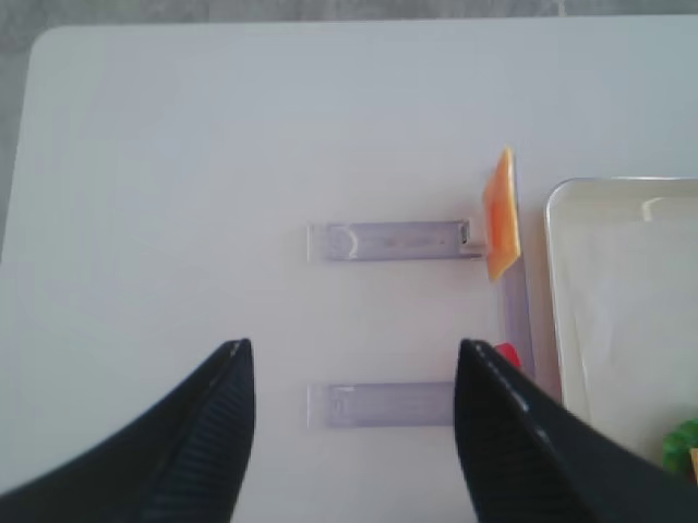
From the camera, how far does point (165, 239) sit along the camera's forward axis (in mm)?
482

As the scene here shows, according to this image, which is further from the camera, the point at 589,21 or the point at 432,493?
the point at 589,21

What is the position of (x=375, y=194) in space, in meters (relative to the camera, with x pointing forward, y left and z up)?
(0.484, -0.023, 0.040)

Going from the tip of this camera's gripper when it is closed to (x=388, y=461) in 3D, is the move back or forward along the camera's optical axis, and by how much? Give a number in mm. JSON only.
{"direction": "forward", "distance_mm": 308}

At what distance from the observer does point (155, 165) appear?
50.1cm

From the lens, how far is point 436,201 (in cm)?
47.9

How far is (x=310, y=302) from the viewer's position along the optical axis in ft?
1.52

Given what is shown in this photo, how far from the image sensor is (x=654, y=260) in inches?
18.13

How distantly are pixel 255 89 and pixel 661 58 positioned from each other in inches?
14.97

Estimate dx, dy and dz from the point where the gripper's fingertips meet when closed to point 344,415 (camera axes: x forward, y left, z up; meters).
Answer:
(0.318, 0.006, -0.117)

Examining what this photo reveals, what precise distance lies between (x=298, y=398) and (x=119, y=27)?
403mm

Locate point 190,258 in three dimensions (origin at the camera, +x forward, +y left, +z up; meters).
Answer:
(0.477, 0.142, -0.018)

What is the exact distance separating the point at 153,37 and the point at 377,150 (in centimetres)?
25.3

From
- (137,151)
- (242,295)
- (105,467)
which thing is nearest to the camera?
(105,467)

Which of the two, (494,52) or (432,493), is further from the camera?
(494,52)

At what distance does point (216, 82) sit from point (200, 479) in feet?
1.60

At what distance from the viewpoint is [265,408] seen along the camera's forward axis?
44.3 centimetres

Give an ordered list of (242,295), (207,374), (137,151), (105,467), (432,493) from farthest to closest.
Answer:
(137,151)
(242,295)
(432,493)
(207,374)
(105,467)

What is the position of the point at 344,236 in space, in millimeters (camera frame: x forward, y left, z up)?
(476, 6, 2)

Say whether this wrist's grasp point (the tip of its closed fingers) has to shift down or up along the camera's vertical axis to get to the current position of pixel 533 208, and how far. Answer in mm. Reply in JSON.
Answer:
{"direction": "up", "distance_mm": 55}

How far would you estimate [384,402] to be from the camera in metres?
0.44

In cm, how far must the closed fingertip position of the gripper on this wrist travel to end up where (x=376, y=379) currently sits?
33.7

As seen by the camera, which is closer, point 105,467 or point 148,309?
point 105,467

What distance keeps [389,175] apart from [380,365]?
0.17 metres

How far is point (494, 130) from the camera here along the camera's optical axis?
0.49 metres

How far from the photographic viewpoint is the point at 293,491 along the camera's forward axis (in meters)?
0.43

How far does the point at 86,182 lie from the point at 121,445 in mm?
482
